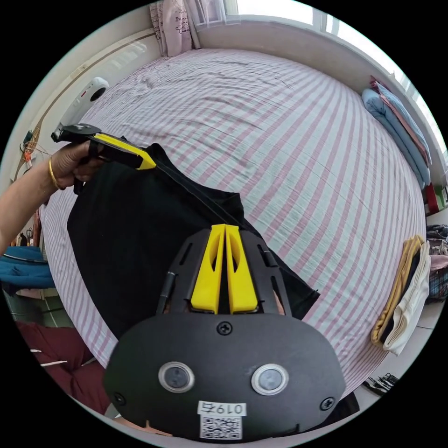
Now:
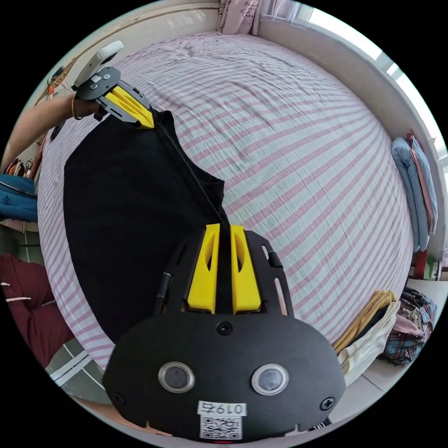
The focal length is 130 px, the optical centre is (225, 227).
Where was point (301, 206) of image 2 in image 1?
[315, 190]
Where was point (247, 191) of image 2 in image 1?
[262, 194]
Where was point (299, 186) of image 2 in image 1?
[305, 173]
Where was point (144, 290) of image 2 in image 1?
hidden
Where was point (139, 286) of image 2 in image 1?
hidden
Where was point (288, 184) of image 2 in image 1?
[295, 175]
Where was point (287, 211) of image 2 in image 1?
[305, 199]
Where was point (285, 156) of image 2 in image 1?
[282, 149]
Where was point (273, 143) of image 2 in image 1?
[266, 142]
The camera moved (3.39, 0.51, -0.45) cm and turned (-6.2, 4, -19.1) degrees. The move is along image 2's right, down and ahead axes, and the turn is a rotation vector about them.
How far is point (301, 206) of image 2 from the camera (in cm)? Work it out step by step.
Match in image 1: (315, 190)
Lens distortion: too large to triangulate
Depth by eye ≈ 24.5 cm
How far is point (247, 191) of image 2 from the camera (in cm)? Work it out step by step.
Match in image 1: (262, 194)
Lens distortion: small
Without the rotation = (262, 194) rotated by (6.2, -4, 19.1) degrees = (265, 192)
Shift in x = 265 − 247 = 18 px
Pixels from centre = 265 − 225 = 40 px
Depth = (focal length × move right − pixels from centre × move ahead) / shift = (130 × 3.39 − 40 × (-0.45)) / 18 = (440.7 − (-18)) / 18 = 458.7 / 18 = 25.5 cm
